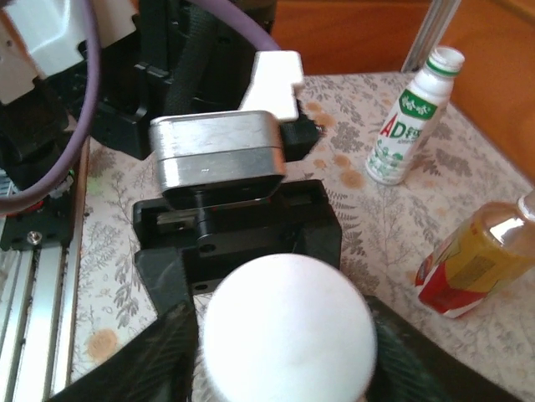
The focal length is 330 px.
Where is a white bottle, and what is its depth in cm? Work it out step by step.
Position in the image: (419, 109)
Edges: (376, 180), (454, 49)
Size in the image = √((454 − 376)² + (180 − 49)²) = 152 px
Physical size ≈ 19.8 cm
Distance = focal length × physical size / size in the image = 330 × 19.8 / 152 = 43.0 cm
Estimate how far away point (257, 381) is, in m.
0.067
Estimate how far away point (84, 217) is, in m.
0.411
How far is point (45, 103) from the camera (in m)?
0.345
